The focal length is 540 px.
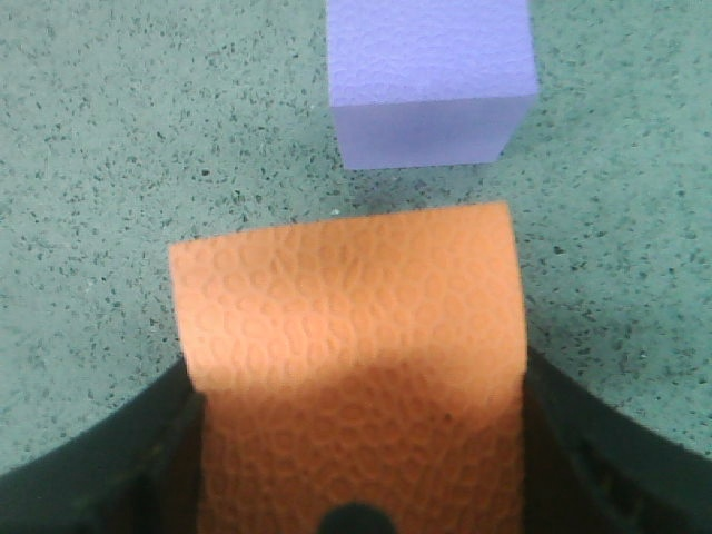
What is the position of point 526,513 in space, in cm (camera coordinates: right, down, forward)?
(2.9, 4.6, 9.3)

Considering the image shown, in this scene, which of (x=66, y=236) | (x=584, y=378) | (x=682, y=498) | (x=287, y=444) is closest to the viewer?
(x=682, y=498)

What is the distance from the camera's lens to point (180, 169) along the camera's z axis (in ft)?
0.720

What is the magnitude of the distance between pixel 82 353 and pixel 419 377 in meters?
0.161

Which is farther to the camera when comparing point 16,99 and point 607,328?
point 16,99

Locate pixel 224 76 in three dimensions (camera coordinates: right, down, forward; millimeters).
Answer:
(-55, -69, 227)

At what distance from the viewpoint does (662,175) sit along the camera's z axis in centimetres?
20.9

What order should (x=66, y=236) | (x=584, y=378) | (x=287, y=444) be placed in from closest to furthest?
(x=287, y=444)
(x=584, y=378)
(x=66, y=236)

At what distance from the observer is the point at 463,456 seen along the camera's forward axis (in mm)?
93

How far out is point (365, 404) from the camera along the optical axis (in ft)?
0.304

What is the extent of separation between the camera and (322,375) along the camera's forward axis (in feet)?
0.305

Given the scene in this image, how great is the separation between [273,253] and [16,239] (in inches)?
6.74

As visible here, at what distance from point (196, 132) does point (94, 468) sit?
17.3cm

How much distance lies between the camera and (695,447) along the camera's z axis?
19.0 cm

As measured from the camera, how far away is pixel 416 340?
94 millimetres

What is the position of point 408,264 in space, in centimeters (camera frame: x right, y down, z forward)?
(0.9, 0.4, 9.6)

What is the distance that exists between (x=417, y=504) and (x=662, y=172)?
0.173m

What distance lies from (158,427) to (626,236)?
0.600 ft

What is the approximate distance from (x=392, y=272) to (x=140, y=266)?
147 mm

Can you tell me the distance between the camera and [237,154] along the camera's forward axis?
21.9 centimetres

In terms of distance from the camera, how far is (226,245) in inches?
3.72

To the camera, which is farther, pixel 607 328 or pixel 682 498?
pixel 607 328

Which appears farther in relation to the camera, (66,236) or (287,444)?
(66,236)
